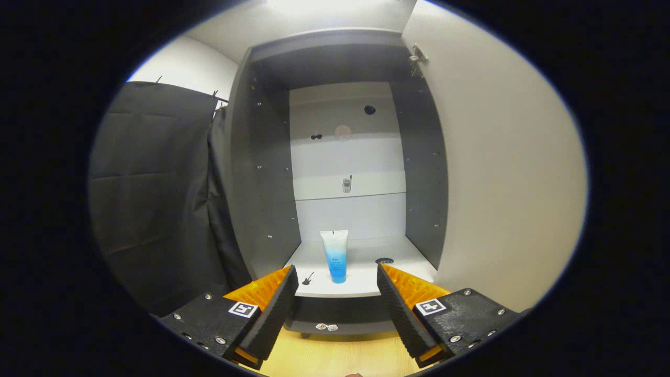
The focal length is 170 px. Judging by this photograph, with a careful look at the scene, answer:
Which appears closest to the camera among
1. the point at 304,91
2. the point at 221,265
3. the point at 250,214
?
the point at 250,214

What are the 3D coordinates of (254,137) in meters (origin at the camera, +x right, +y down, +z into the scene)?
(-0.169, -0.131, 0.294)

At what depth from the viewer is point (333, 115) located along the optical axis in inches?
19.78

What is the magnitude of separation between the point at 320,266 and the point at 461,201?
339 mm

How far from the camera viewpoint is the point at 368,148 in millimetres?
505

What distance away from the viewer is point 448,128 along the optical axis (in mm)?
196

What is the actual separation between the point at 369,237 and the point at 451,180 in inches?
14.51

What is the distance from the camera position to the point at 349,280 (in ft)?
1.023

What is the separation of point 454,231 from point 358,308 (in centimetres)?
38.8

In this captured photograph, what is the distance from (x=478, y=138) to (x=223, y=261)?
1163 mm

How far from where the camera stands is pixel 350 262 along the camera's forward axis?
1.290ft

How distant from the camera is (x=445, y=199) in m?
0.260

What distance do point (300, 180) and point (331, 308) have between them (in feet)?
1.542

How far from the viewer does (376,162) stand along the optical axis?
507 mm

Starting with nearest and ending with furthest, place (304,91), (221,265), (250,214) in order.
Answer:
1. (250,214)
2. (304,91)
3. (221,265)

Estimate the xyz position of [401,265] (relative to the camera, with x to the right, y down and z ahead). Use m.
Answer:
(0.141, 0.183, 0.341)

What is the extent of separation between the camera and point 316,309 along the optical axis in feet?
1.336

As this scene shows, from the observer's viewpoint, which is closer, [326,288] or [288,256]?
[326,288]

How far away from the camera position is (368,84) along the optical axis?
477mm

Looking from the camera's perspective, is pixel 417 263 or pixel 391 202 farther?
pixel 391 202

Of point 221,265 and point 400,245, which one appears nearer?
point 400,245

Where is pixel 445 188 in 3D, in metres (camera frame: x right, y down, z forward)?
(0.184, -0.014, 0.257)

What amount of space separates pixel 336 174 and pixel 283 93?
1.150 ft
